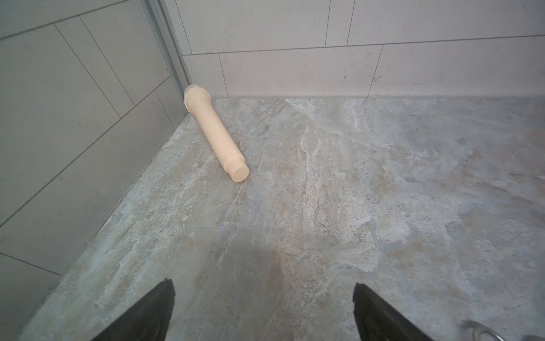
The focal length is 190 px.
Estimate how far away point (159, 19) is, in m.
0.350
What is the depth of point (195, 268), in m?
0.196
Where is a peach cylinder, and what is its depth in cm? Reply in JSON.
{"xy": [217, 133], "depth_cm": 28.8}
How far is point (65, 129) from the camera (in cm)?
24.8
